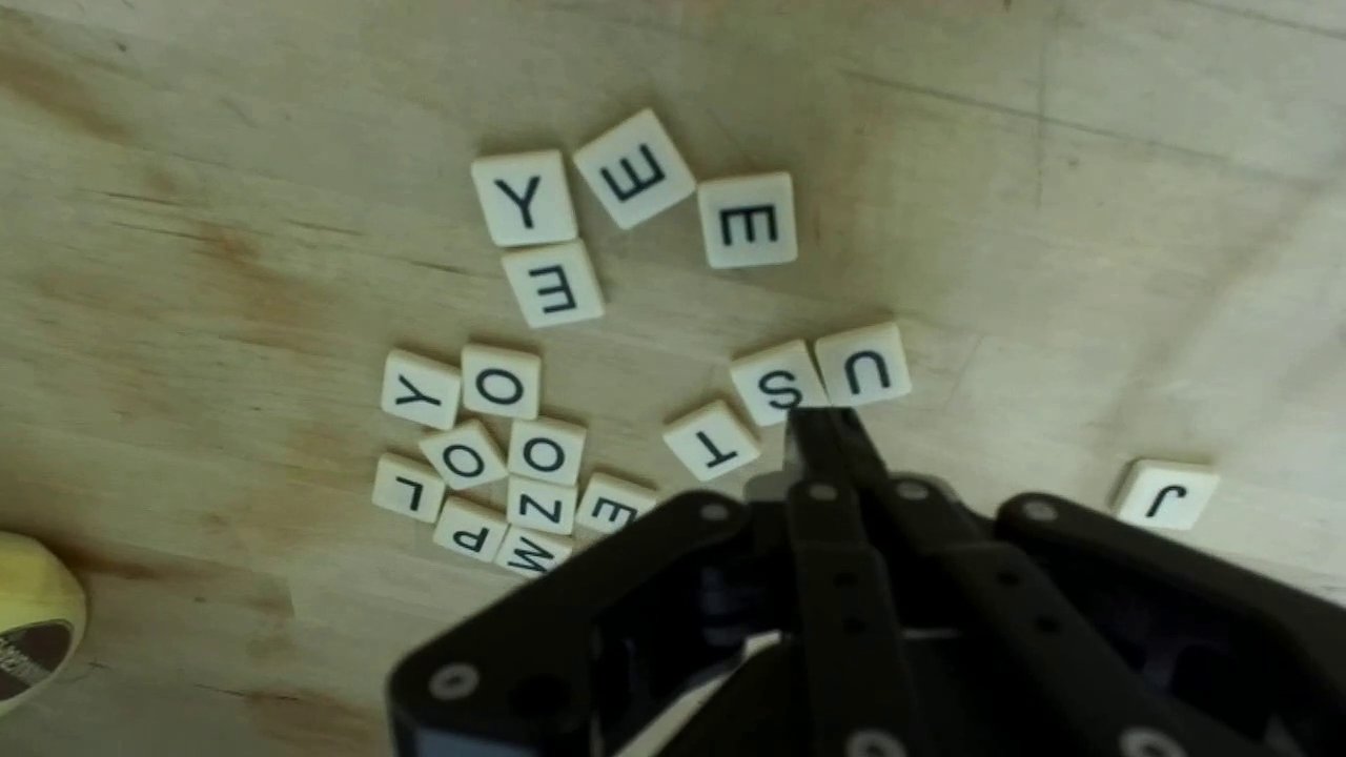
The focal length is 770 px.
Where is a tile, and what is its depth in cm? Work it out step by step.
Location: (633, 166)
Opposite edges: (610, 130), (660, 212)
Apparent size = sqrt((660 - 610)**2 + (212 - 130)**2) = 96 px
Real size ~ 1.9 cm
Distance from the camera = focal length * real size / apparent size = 770 * 1.9 / 96 = 15.2 cm
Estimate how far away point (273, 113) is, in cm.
15.9
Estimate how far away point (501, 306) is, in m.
0.18
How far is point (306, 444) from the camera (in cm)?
21.4
